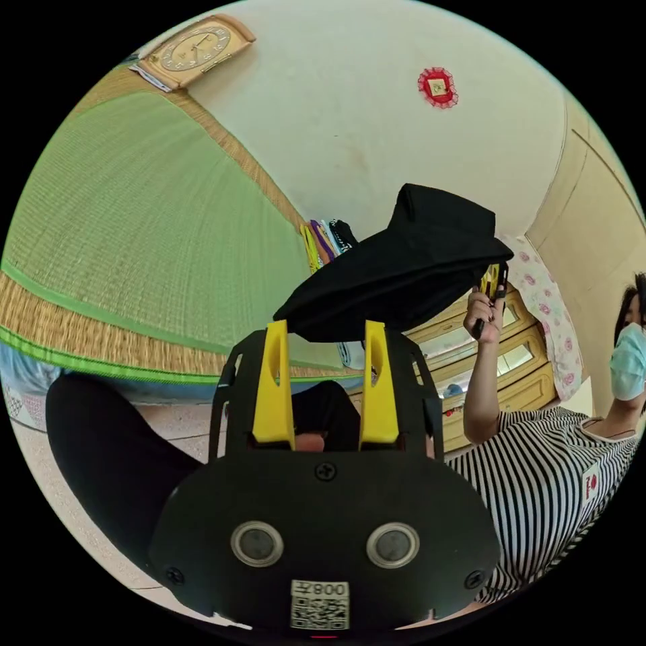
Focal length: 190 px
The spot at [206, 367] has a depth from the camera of 0.29 m.
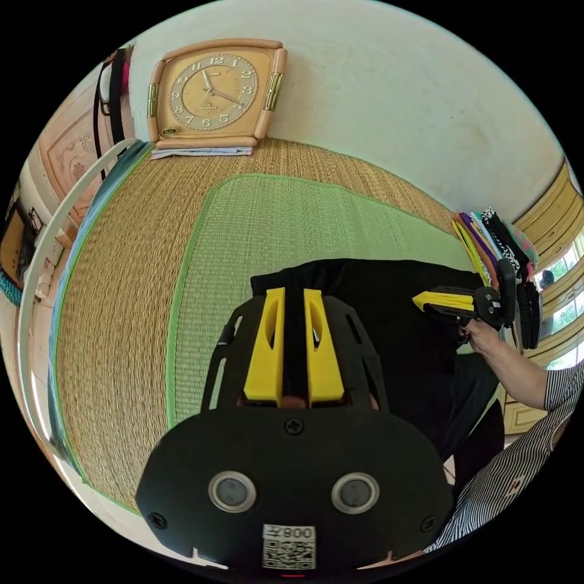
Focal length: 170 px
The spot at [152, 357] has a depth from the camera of 0.22 m.
